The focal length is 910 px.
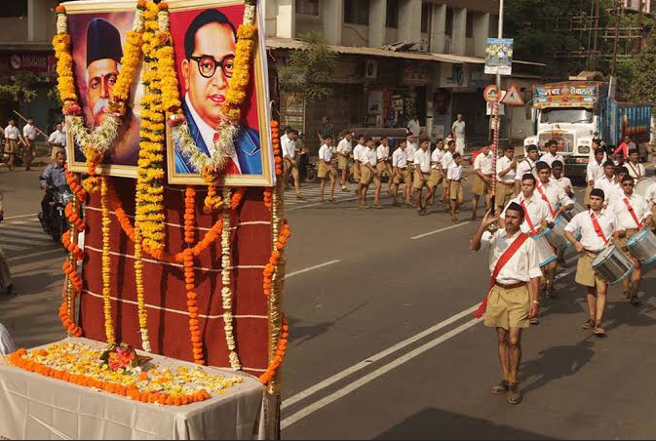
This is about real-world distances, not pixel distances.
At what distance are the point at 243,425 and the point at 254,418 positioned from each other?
0.50 ft

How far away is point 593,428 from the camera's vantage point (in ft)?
25.9

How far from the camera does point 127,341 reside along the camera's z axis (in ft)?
24.9

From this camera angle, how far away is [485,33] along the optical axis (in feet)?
158

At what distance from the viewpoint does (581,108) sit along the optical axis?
101ft

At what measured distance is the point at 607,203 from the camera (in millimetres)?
13053

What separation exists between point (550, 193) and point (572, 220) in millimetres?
1698

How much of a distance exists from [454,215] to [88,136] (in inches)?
557

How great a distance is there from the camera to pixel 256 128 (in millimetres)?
6379

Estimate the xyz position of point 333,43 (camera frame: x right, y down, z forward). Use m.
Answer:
(0.23, -6.99, 36.03)

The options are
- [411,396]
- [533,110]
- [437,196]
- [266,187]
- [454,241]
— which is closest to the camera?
[266,187]

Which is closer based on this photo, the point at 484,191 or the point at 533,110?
the point at 484,191

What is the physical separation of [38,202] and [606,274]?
595 inches

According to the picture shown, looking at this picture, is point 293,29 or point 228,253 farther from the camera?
point 293,29

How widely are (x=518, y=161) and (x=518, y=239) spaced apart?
9721 mm

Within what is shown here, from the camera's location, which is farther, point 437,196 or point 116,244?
point 437,196

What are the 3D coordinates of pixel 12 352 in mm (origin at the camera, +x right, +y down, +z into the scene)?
(-2490, 1041, 7193)

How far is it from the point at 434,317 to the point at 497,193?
6.59 metres

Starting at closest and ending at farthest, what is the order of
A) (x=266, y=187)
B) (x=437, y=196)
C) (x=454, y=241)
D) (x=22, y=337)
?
(x=266, y=187)
(x=22, y=337)
(x=454, y=241)
(x=437, y=196)

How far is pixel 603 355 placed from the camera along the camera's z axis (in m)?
10.3

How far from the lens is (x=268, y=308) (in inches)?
263

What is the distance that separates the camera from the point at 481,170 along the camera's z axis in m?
19.7

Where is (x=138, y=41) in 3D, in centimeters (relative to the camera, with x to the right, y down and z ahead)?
(-140, -133, 677)
